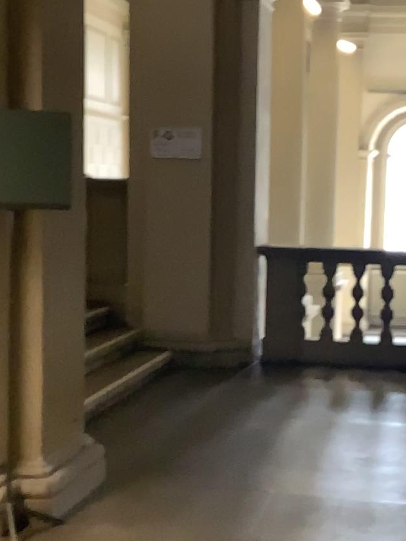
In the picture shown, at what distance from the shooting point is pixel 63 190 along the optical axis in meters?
4.62

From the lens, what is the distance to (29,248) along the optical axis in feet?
14.6

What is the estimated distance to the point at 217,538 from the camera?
4.42 m

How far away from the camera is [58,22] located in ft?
15.9
